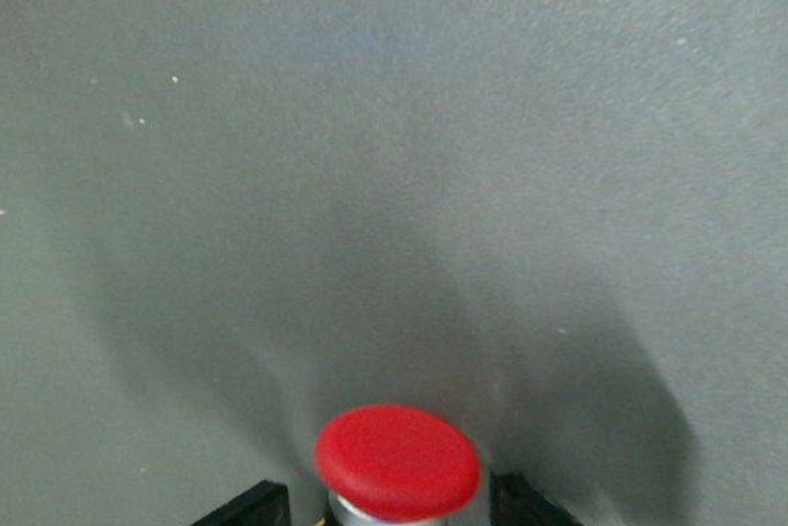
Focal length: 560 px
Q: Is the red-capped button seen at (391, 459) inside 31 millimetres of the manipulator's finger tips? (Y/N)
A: N
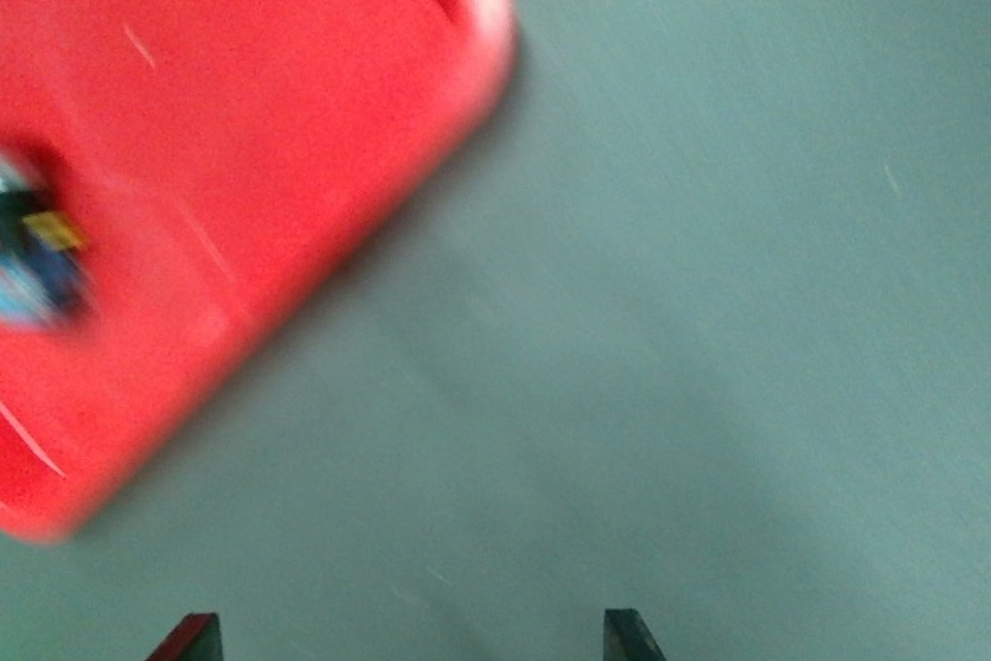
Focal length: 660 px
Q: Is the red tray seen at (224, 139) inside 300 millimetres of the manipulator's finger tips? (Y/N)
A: Y
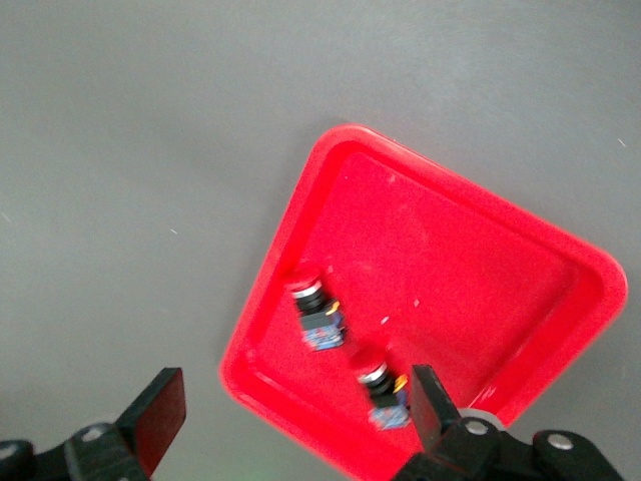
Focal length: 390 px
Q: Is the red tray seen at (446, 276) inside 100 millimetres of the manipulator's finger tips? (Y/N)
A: N
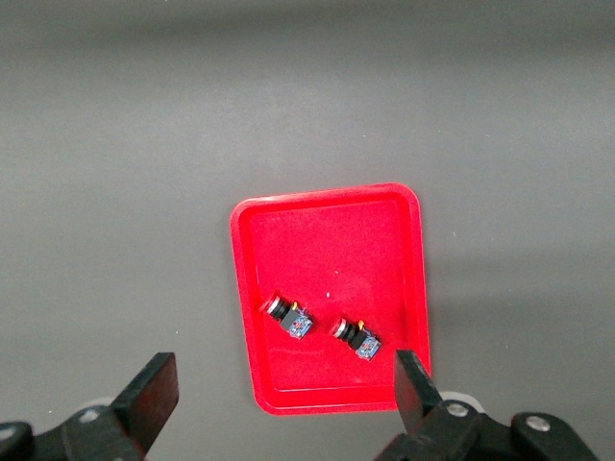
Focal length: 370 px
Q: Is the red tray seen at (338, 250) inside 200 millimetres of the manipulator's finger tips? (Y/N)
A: N
